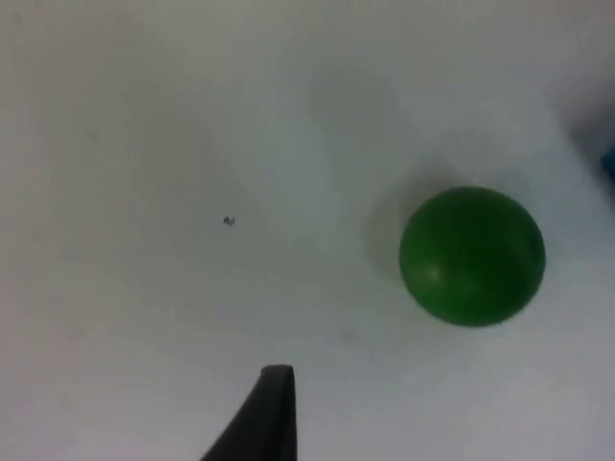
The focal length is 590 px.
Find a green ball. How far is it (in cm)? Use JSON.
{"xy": [473, 259], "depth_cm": 17.0}
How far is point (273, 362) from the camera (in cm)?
21.1
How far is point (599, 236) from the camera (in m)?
0.216
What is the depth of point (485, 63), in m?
0.210
